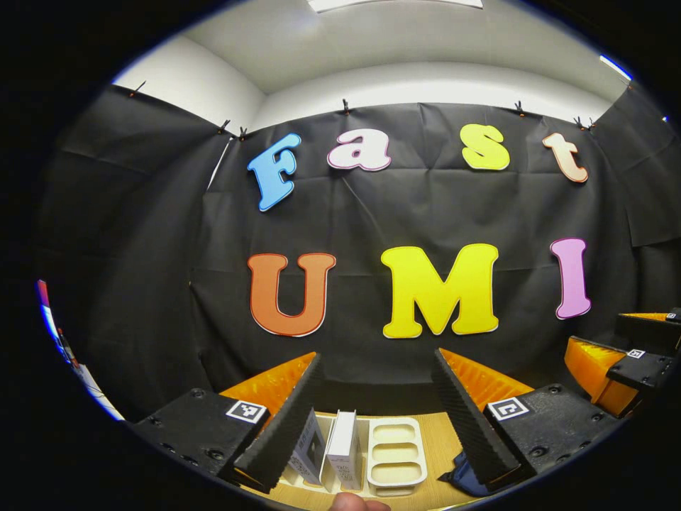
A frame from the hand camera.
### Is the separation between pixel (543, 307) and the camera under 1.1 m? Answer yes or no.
Yes

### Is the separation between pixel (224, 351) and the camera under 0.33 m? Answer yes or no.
No

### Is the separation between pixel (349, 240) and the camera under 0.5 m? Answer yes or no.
No

